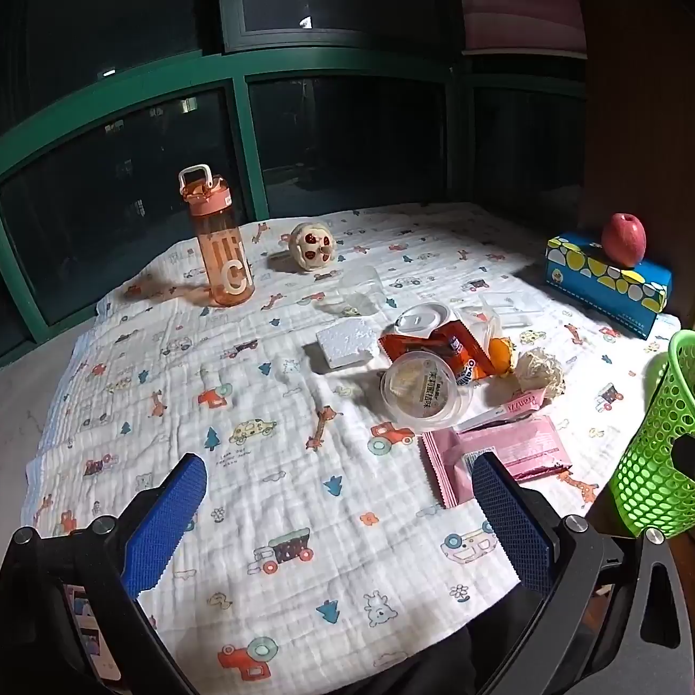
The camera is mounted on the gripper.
What width must the gripper clear to close on the white foam block at (347, 341)? [cm] Use a full sentence.
Width-wise, the white foam block at (347, 341) comes in at 6.6 cm.

Measure the width of the round toy at (311, 242) from the image. [cm] Use a full sentence.
In reality, the round toy at (311, 242) is 8.2 cm wide.

Where along the depth axis is the pink wrapper at (529, 447), counting from the camera? [cm] Use a full sentence.
The camera is separated from the pink wrapper at (529, 447) by 24.3 cm.

The orange Ovaltine wrapper at (451, 341) — depth? [cm] Use a full sentence.
Along the camera's viewing axis, the orange Ovaltine wrapper at (451, 341) is 28.1 cm out.

